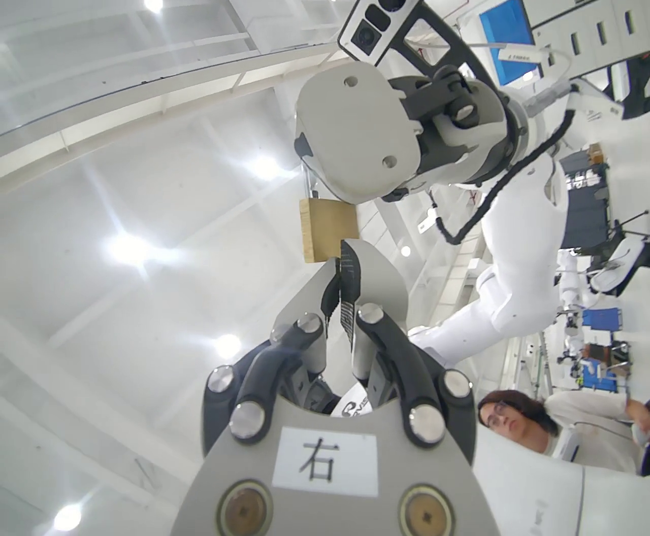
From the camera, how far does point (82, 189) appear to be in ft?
6.766

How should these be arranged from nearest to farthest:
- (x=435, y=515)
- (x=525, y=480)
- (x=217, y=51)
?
(x=435, y=515) < (x=525, y=480) < (x=217, y=51)

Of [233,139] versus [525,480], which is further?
[233,139]

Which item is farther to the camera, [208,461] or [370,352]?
[370,352]

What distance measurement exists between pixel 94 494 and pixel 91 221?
8.595 ft

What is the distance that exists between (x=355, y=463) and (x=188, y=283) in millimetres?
3019

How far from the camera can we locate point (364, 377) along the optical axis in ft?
0.307

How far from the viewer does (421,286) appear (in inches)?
199.85

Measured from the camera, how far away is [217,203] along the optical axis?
2.882m

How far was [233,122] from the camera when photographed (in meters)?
3.048

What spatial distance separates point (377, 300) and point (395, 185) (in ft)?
0.155

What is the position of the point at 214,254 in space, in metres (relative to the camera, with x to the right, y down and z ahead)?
(-1.321, -0.022, 2.825)

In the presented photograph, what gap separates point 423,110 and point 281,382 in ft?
0.391

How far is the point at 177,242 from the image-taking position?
2.587m

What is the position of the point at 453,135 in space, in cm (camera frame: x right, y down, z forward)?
(6.1, -5.7, 11.4)

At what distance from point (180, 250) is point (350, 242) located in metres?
2.959

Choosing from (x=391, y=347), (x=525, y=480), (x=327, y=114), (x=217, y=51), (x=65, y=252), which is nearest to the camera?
(x=391, y=347)

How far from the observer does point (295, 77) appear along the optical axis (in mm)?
3364

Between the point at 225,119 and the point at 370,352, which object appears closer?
the point at 370,352

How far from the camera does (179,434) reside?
2.481 meters

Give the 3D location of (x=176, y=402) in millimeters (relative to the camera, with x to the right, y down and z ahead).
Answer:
(-1618, 1577, 2490)

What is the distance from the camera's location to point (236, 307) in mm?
2956

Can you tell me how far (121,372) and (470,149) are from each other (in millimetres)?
3177
